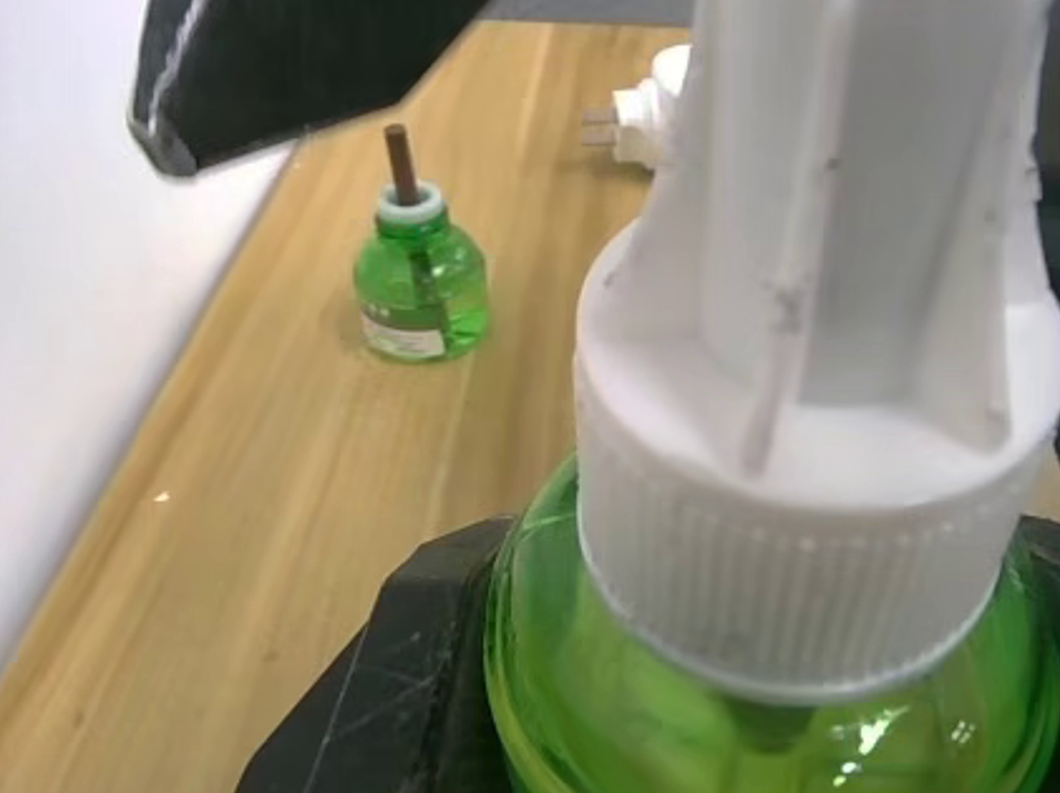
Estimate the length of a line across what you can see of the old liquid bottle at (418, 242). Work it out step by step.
True span ≈ 3.4 cm
Opposite edges: (366, 242), (474, 242)
Span in the image = 474 − 366 = 108 px
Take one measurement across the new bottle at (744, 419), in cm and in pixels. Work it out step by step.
True span ≈ 2.7 cm
Opposite edges: (577, 414), (1050, 429)
Span in the image = √((1050 − 577)² + (429 − 414)²) = 473 px
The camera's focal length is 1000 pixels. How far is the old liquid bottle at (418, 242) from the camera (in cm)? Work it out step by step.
Distance = focal length × true span ÷ span in the image = 1000 × 3.4 ÷ 108 = 31.5 cm
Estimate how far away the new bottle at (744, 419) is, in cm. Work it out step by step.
Distance = focal length × true span ÷ span in the image = 1000 × 2.7 ÷ 473 = 5.7 cm
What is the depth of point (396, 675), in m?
0.066
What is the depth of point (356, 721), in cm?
6.3
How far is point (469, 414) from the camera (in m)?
0.315
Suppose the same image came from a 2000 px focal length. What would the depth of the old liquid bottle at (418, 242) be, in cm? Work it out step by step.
Distance = focal length × true span ÷ span in the image = 2000 × 3.4 ÷ 108 = 63.0 cm
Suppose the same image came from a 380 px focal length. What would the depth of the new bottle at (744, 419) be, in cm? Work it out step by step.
Distance = focal length × true span ÷ span in the image = 380 × 2.7 ÷ 473 = 2.2 cm
